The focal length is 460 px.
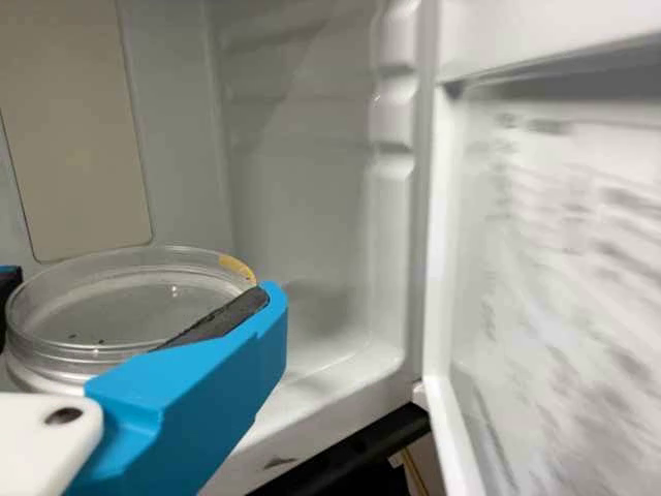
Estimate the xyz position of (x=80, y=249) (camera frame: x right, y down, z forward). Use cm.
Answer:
(-22.5, 0.2, 42.1)

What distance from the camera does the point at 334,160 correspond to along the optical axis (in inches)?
13.39

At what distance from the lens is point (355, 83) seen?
306 millimetres

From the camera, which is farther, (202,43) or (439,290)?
(202,43)

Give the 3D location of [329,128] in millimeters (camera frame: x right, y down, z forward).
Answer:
(0, -86, 337)

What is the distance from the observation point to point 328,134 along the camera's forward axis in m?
0.339

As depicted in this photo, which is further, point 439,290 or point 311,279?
point 311,279

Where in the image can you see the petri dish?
[140, 306]

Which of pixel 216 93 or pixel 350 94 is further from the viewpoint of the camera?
pixel 216 93

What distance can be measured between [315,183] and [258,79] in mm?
107

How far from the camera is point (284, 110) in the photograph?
0.375 metres

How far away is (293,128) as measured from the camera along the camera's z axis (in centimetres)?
37.0

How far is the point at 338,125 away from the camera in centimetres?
32.9

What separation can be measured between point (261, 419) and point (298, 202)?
0.182 meters

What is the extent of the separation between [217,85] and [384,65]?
0.687ft

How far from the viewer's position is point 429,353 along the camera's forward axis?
298 mm

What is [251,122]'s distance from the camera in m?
0.415

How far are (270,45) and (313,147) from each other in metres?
0.091
